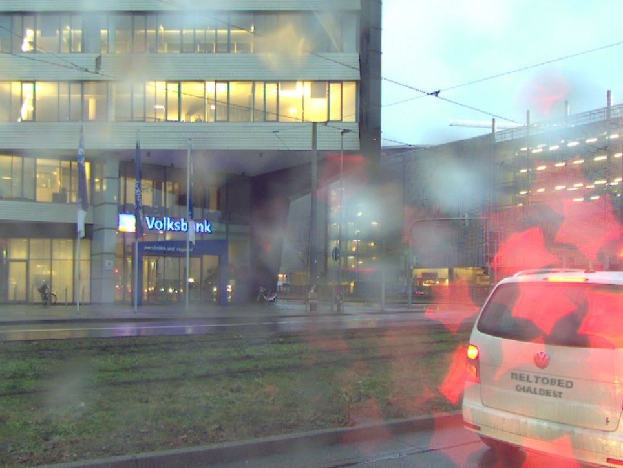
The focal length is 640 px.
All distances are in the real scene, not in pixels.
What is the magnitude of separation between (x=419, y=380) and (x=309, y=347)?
4637mm

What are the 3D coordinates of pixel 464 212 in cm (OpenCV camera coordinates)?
(964, -127, 4328)

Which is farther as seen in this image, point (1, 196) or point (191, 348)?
point (1, 196)

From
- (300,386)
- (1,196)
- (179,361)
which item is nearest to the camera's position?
(300,386)

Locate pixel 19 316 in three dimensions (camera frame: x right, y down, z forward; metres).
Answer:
(-9.00, 2.43, 18.51)

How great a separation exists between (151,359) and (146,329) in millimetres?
5126

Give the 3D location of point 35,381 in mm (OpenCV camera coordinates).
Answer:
(-3608, 1844, 7802)

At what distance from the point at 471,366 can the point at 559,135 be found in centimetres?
186

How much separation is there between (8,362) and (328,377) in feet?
16.8

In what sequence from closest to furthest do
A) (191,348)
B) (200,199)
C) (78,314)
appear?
(191,348)
(78,314)
(200,199)

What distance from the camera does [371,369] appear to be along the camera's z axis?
9.61m

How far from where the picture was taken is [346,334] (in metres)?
16.2

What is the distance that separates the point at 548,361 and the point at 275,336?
10.9 metres

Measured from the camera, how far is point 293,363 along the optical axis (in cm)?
1063

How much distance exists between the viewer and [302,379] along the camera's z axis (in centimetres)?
846

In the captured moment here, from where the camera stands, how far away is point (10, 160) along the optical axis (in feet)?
112

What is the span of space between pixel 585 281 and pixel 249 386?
4.21 metres

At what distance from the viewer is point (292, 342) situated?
13801 mm

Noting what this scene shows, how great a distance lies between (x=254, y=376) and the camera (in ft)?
28.2

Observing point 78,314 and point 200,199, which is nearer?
point 78,314

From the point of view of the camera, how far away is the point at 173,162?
39.3m

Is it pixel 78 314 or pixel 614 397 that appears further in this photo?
pixel 78 314

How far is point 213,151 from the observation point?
36.5 metres
